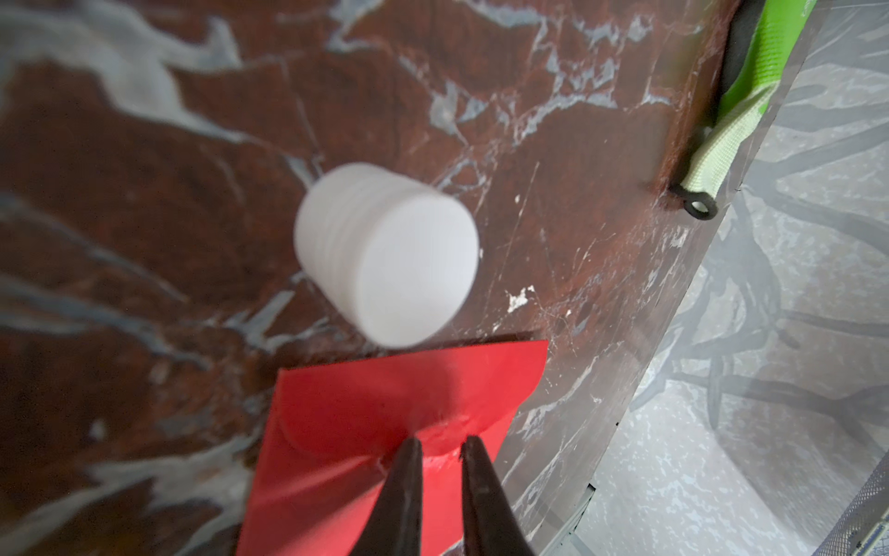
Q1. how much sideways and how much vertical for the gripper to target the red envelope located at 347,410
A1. 2.3 centimetres left and 2.7 centimetres up.

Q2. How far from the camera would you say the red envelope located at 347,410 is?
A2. 7.5 centimetres.

